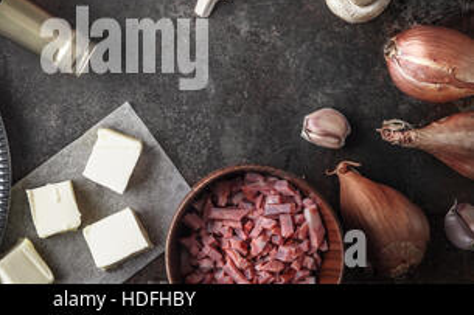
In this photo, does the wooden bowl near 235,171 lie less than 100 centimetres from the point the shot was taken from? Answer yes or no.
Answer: yes
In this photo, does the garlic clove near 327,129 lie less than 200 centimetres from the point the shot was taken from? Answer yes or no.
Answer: yes
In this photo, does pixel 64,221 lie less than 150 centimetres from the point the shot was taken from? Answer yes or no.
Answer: yes
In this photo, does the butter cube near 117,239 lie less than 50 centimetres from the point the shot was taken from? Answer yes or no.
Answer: no
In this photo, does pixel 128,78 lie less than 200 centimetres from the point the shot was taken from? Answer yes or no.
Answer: yes
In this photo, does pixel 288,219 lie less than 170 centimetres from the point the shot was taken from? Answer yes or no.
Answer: yes
